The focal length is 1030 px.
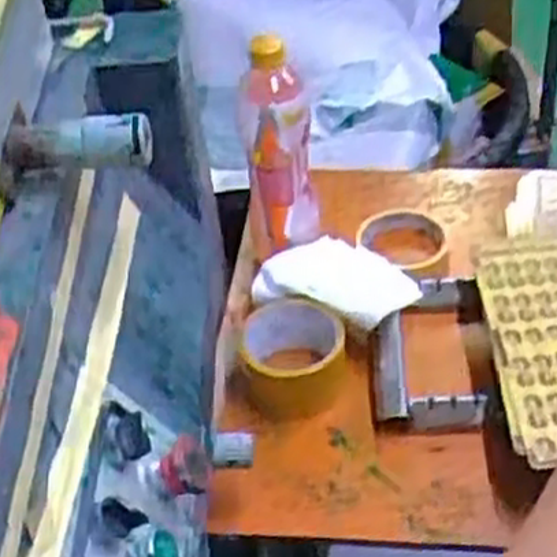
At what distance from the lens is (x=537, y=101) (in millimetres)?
1862

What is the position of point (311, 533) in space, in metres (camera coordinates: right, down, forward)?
(0.026, 0.199, 0.794)

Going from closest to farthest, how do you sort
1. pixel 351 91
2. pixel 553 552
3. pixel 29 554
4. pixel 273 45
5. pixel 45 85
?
pixel 553 552 → pixel 29 554 → pixel 45 85 → pixel 273 45 → pixel 351 91

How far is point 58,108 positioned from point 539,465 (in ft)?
1.469

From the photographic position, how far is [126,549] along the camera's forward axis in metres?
0.614

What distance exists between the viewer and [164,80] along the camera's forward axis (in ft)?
2.652

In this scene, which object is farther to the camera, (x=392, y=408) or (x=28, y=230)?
(x=392, y=408)

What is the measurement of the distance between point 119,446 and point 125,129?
20.3cm

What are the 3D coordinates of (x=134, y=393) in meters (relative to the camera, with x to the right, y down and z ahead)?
(-0.099, 0.080, 0.709)

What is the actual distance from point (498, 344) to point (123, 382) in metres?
0.313

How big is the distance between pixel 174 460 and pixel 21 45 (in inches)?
13.28

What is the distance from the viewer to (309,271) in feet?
3.035

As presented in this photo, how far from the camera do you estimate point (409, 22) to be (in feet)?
4.528

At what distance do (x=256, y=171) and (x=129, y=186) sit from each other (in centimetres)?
15.9

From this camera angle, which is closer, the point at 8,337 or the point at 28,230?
the point at 8,337

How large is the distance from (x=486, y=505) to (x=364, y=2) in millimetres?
760

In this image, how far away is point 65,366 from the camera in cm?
66.6

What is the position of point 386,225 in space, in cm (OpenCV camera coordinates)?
(10.7, -5.2, 101.8)

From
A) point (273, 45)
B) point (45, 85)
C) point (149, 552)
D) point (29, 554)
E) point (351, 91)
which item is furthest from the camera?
point (351, 91)

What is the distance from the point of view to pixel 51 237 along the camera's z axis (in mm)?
688

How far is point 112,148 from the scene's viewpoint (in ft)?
2.203

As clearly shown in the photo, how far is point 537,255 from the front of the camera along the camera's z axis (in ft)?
2.952
